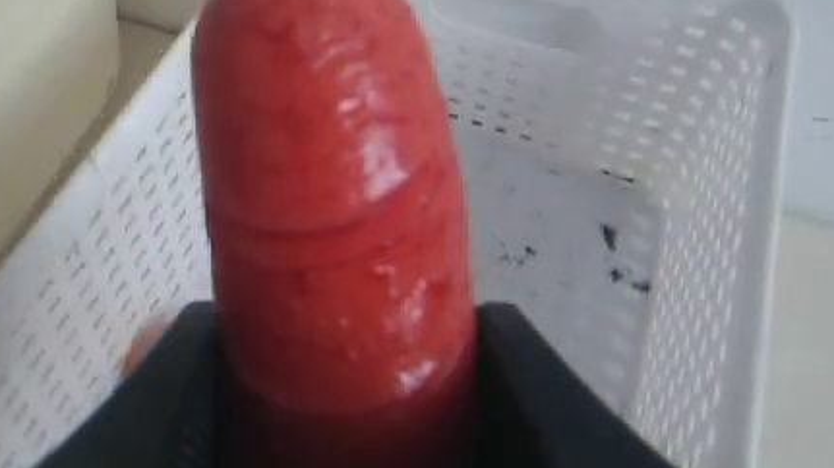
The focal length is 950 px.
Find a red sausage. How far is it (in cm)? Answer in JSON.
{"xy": [337, 223], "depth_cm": 8.7}
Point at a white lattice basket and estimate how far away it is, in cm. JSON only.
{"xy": [616, 82], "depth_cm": 29.4}
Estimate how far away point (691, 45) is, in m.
0.274
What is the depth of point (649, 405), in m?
0.249
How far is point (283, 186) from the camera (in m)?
0.087
